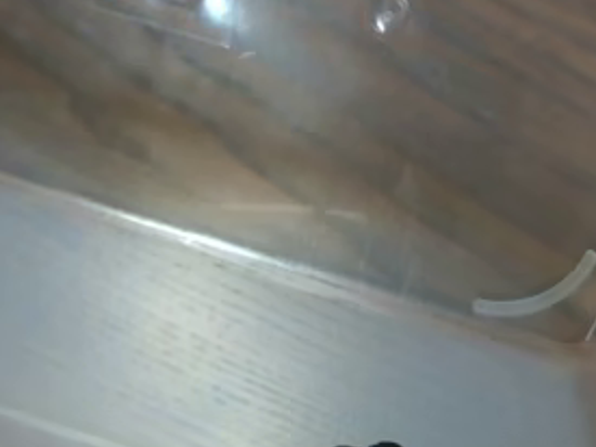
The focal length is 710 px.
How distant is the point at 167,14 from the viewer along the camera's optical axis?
198 millimetres

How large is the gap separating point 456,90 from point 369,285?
6.4 cm

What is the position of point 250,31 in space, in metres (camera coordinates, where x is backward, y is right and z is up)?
(-0.195, -0.013, 0.052)

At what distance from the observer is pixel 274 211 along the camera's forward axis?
21.1cm

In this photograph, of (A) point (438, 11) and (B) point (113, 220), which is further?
(B) point (113, 220)

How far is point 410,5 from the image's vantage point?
0.184 metres

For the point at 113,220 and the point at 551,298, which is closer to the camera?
the point at 551,298

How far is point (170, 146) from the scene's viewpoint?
0.211 m

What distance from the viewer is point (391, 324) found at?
0.212 meters

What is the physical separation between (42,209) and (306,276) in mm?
84

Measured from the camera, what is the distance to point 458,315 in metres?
0.211

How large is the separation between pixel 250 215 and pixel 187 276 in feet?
0.086

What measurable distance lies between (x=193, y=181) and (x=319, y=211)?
3.9 centimetres

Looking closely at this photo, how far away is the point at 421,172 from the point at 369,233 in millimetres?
24

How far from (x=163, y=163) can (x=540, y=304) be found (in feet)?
0.393

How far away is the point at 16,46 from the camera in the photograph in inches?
8.29

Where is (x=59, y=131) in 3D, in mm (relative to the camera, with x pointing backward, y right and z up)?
(-217, -71, 27)

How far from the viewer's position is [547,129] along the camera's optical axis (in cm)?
18.7

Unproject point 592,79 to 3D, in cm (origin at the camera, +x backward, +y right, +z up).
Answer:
(-18.1, 7.8, 3.8)

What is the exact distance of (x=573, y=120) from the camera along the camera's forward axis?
0.185 metres
